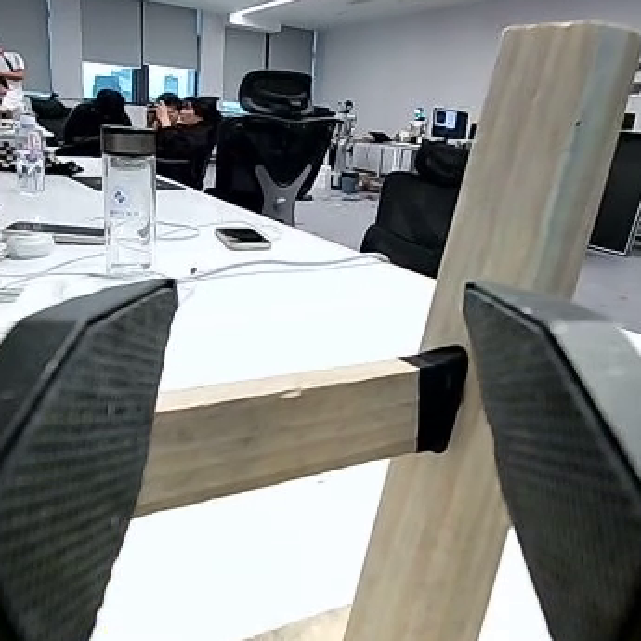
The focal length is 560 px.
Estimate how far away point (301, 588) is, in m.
0.26
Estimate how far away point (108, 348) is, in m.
0.07
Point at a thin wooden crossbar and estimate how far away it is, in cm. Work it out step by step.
Location: (281, 422)
Edge pixels: (289, 375), (310, 475)
Size in the image = sqrt((310 - 289)^2 + (475 - 375)^2) = 102 px
Actual size ≈ 2.5 cm
Depth = focal length * actual size / size in the image = 560 * 2.5 / 102 = 13.7 cm
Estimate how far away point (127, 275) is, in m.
0.71
